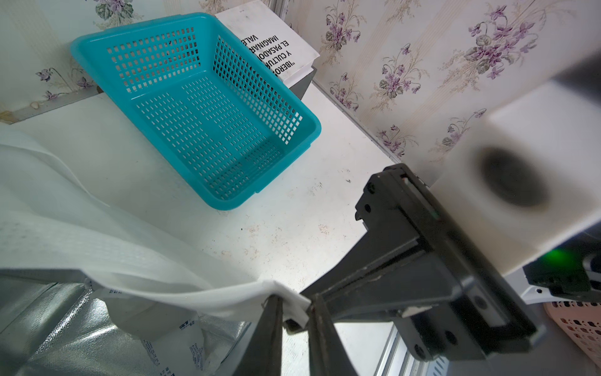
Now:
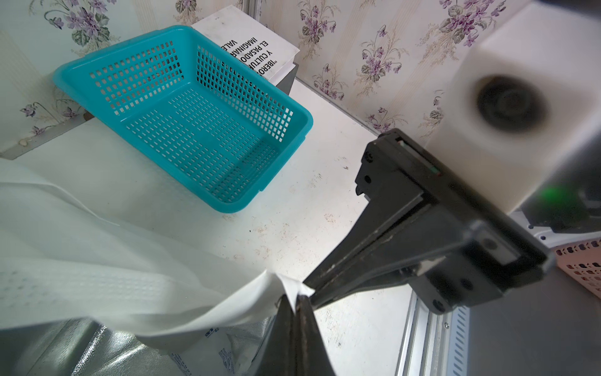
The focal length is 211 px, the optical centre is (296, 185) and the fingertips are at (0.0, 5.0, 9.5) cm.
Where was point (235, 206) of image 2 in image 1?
[228, 204]
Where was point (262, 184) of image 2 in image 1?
[259, 186]
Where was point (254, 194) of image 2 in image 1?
[250, 195]
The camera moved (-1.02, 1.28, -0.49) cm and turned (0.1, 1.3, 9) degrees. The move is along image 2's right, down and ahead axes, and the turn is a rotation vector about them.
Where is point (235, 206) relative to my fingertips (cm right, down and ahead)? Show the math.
Match in image 1: (228, 204)
Lens distortion: small
Without the rotation = (228, 204) rotated by (-0.1, -1.3, -9) degrees = (227, 215)
Parallax in y = 215 - 206 = 9 px, too small to triangulate
Depth: about 29.2 cm
Right of the camera: about -8.5 cm
Down from the camera: about 2.7 cm
From the fingertips = (right, down, depth) - fingertips = (-8.5, 2.7, 29.2) - (0.0, 5.0, 9.5) = (-8.5, -2.3, 19.7) cm
Is that point where the fingertips would close? no
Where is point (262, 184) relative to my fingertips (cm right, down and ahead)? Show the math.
Match in image 1: (259, 186)
Lens distortion: small
Without the rotation = (259, 186) rotated by (-0.1, -1.3, -9) degrees = (255, 193)
Parallax in y = 193 - 184 = 9 px, too small to triangulate
Depth: about 32.4 cm
Right of the camera = (x - centre x) * depth / focal length = (262 - 296) * 32.4 / 211 = -5.2 cm
Down from the camera = (y - centre y) * depth / focal length = (184 - 185) * 32.4 / 211 = -0.2 cm
From the fingertips = (right, down, depth) - fingertips = (-5.2, -0.2, 32.4) - (0.0, 5.0, 9.5) = (-5.2, -5.2, 22.9) cm
Is that point where the fingertips would close? no
